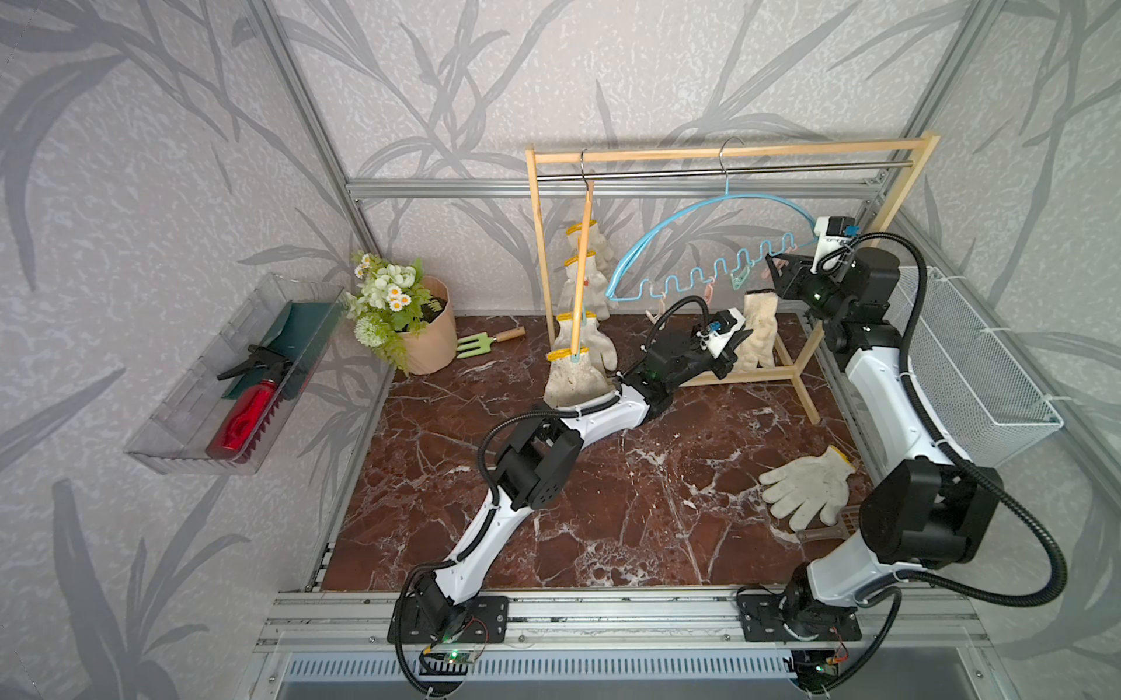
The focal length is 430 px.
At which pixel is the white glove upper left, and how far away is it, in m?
(598, 244), 0.958 m
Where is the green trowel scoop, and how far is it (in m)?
(285, 361), 0.676 m
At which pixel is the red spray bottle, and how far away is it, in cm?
(233, 439), 56.7 cm
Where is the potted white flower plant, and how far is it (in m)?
(407, 314), 0.887 m
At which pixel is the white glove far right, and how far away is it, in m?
(800, 487), 0.907 m
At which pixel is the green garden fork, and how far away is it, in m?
(480, 343), 1.162 m
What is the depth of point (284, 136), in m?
0.797
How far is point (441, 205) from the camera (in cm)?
100.8
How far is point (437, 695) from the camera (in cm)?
68.7
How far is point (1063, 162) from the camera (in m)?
0.619
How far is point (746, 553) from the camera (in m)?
0.825
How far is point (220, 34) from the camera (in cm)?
66.8
